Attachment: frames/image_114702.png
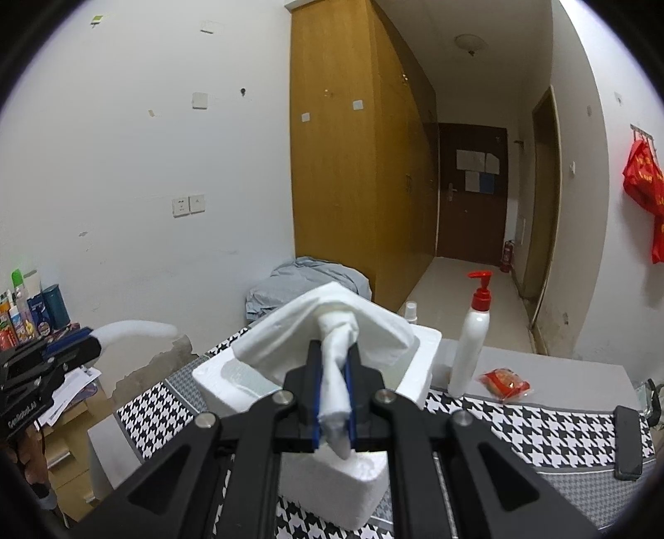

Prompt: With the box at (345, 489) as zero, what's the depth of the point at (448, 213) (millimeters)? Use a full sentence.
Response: Along the viewing axis, the point at (448, 213) lies beyond the box at (345, 489) by 3265 millimeters.

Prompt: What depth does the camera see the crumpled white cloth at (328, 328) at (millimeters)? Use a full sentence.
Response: The crumpled white cloth at (328, 328) is at a depth of 107 millimeters.

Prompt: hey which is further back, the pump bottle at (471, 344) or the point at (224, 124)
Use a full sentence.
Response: Looking at the pump bottle at (471, 344) and the point at (224, 124), the one further back is the point at (224, 124).

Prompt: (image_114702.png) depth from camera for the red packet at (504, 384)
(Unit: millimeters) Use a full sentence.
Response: The red packet at (504, 384) lies at roughly 320 millimeters from the camera.

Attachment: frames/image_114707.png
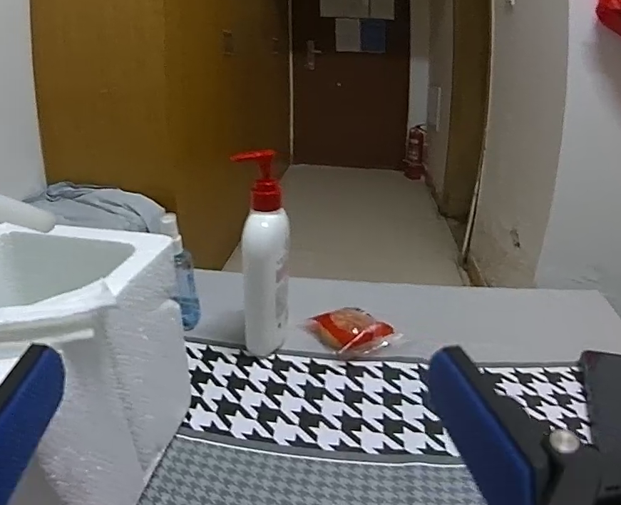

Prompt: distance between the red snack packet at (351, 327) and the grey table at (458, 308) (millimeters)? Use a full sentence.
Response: The straight-line distance between the red snack packet at (351, 327) and the grey table at (458, 308) is 158 millimeters.

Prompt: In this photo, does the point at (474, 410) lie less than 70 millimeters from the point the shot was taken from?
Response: No

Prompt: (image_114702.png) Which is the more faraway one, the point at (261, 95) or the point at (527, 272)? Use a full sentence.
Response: Of the pair the point at (261, 95) and the point at (527, 272), the one farther out is the point at (527, 272).

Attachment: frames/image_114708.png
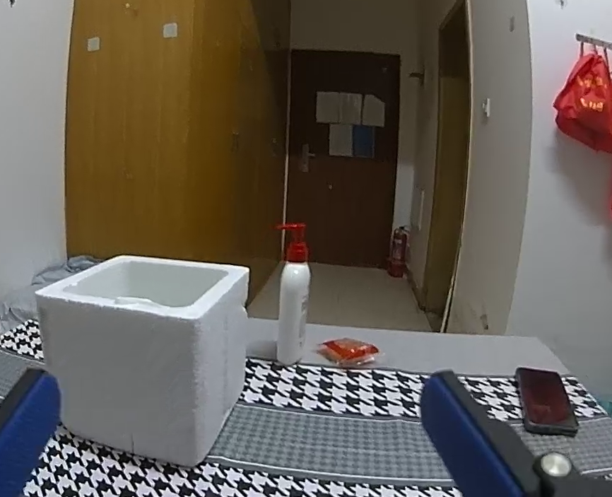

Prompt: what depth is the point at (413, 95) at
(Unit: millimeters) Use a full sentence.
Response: The point at (413, 95) sits 3834 millimeters from the camera.

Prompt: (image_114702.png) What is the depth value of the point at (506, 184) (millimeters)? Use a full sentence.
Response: The z-distance from the camera to the point at (506, 184) is 2767 millimeters.

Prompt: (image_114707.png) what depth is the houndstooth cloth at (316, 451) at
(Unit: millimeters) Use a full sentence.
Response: Along the camera's viewing axis, the houndstooth cloth at (316, 451) is 327 millimeters out.

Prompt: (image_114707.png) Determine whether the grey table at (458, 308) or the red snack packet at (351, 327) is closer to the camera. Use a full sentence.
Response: Between the grey table at (458, 308) and the red snack packet at (351, 327), the one that comes first in depth is the red snack packet.

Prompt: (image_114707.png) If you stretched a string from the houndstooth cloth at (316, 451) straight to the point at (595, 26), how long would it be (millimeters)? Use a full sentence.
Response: The distance of the houndstooth cloth at (316, 451) from the point at (595, 26) is about 1353 millimeters.

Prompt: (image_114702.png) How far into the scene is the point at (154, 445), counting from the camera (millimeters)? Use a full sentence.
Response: The scene depth at the point at (154, 445) is 243 millimeters.

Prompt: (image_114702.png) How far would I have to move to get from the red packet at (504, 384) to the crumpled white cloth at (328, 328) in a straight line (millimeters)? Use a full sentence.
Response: The straight-line distance between the red packet at (504, 384) and the crumpled white cloth at (328, 328) is 382 millimeters.

